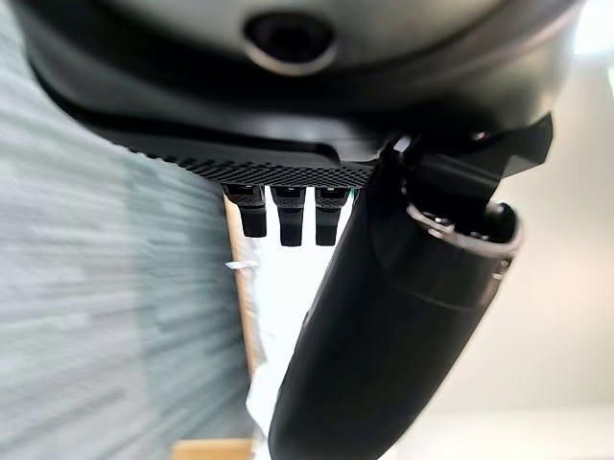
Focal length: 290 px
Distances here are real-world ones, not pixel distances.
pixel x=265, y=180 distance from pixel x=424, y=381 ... 7 cm.
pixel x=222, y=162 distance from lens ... 7 cm.
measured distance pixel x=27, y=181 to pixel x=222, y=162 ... 84 cm.
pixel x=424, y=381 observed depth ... 7 cm.
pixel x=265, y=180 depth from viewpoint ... 9 cm.
